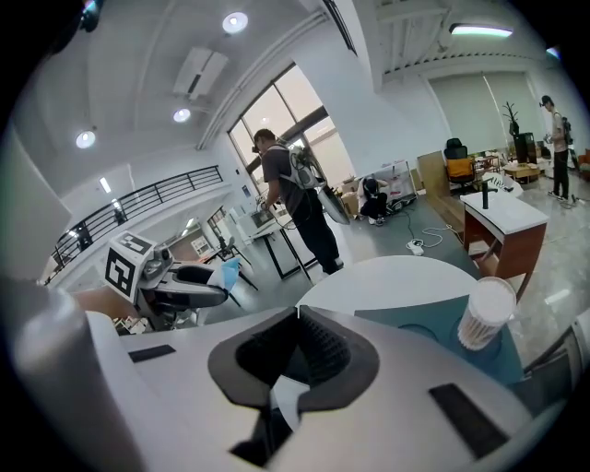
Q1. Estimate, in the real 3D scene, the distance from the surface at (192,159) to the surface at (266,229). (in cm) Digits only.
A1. 576

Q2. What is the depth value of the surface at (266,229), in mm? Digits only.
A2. 1719

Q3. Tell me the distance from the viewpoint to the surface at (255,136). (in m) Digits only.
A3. 1.19

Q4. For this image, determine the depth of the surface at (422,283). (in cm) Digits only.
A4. 28

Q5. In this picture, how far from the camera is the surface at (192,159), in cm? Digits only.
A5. 449

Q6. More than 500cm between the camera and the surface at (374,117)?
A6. no

